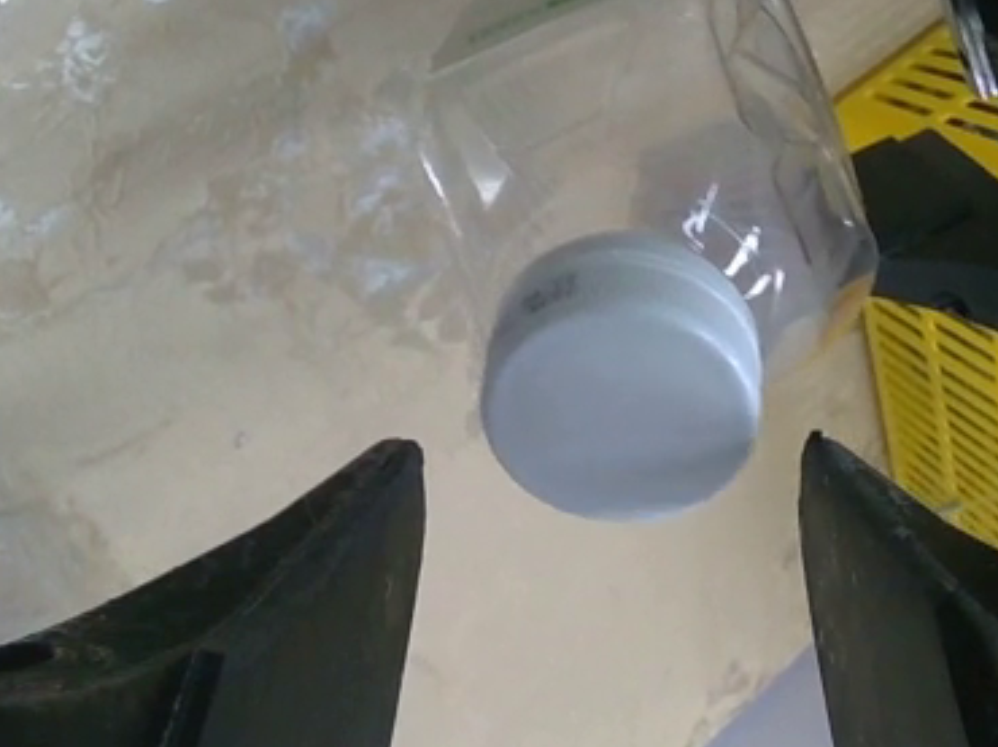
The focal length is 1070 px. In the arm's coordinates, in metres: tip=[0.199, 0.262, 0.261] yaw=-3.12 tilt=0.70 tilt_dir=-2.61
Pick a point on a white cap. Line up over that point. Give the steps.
White cap: at (624, 373)
Spot straight below the gripper: (602, 457)
Error right in the picture ≈ 0.003 m
Error up in the picture ≈ 0.013 m
Picture right, in the arm's axes = (cos(yaw), sin(yaw)) = (cos(-3.12), sin(-3.12)) = (-1.000, -0.022)
Picture up, in the arm's axes = (-sin(yaw), cos(yaw)) = (0.022, -1.000)
Move = error right * picture right + error up * picture up = 0.003 * (-1.000, -0.022) + 0.013 * (0.022, -1.000) = (-0.003, -0.013) m
Target = tip + move = (0.199, 0.262) + (-0.003, -0.013) = (0.196, 0.249) m
Distance to move = sqrt((-0.003)^2 + (-0.013)^2) = 0.013 m
Lined up to begin with (within 0.02 m)? 0.013 < 0.02, so yes
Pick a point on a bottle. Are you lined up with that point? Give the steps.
Bottle: at (635, 157)
Spot straight below the gripper: (602, 457)
Error right in the picture ≈ 0.037 m
Error up in the picture ≈ 0.022 m
Picture right, in the arm's axes = (cos(yaw), sin(yaw)) = (cos(-3.12), sin(-3.12)) = (-1.000, -0.022)
Picture up, in the arm's axes = (-sin(yaw), cos(yaw)) = (0.022, -1.000)
Move = error right * picture right + error up * picture up = 0.037 * (-1.000, -0.022) + 0.022 * (0.022, -1.000) = (-0.037, -0.023) m
Target = tip + move = (0.199, 0.262) + (-0.037, -0.023) = (0.162, 0.239) m
Distance to move = sqrt((-0.037)^2 + (-0.023)^2) = 0.044 m
Lined up (within 0.02 m)? 0.044 >= 0.02, so no
